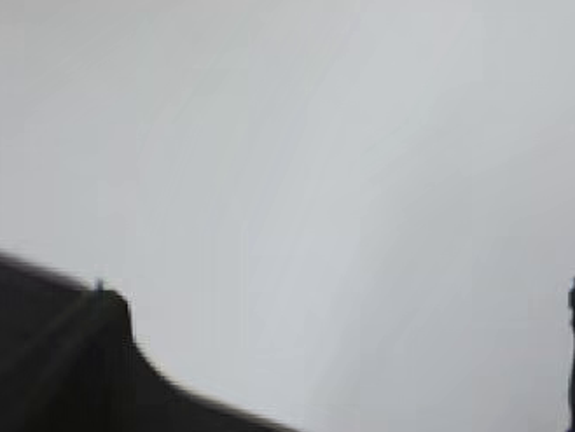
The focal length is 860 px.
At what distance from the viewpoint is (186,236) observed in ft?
1.113

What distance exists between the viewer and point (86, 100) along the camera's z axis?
36.3 centimetres

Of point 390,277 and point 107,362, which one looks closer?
point 107,362

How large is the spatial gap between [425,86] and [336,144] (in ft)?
0.150

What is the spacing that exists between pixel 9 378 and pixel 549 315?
0.840 feet

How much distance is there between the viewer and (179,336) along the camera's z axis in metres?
0.325

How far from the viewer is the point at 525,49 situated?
35.7 cm

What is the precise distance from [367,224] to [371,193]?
0.044 feet

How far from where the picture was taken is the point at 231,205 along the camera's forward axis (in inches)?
13.48

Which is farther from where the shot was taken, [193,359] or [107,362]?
[193,359]

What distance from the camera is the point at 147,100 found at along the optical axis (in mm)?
361

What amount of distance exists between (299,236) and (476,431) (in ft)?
0.320

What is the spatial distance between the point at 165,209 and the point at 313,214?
59 mm

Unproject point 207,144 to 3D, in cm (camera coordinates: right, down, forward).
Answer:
(-3.3, -2.9, 35.3)

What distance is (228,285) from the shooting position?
33.1 cm

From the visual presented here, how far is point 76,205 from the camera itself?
0.347 m

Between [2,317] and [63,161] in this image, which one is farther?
[2,317]

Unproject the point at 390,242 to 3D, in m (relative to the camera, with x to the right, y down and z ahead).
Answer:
(0.040, 0.010, 0.332)

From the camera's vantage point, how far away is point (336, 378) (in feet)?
1.035

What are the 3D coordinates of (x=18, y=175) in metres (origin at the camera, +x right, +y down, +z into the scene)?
(-0.107, -0.016, 0.354)

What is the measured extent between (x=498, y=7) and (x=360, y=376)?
170mm

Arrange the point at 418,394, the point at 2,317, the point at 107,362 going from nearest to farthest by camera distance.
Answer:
the point at 107,362 < the point at 418,394 < the point at 2,317

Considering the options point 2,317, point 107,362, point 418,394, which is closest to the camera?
point 107,362
